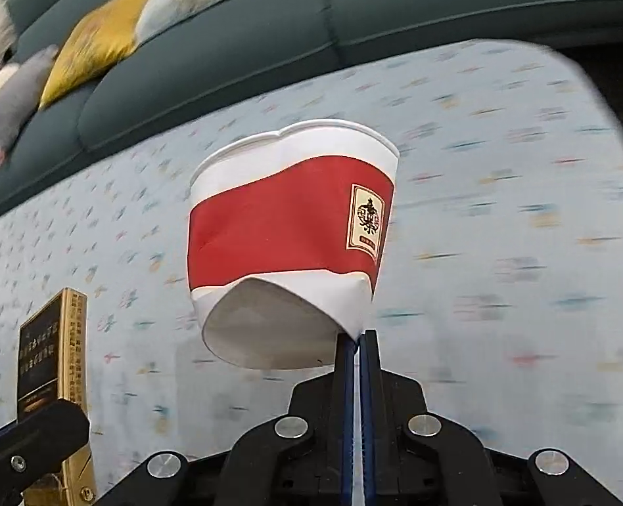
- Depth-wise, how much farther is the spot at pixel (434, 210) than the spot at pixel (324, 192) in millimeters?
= 119
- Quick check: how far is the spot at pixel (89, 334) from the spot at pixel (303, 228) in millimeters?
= 288
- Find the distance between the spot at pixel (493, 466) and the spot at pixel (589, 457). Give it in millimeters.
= 122
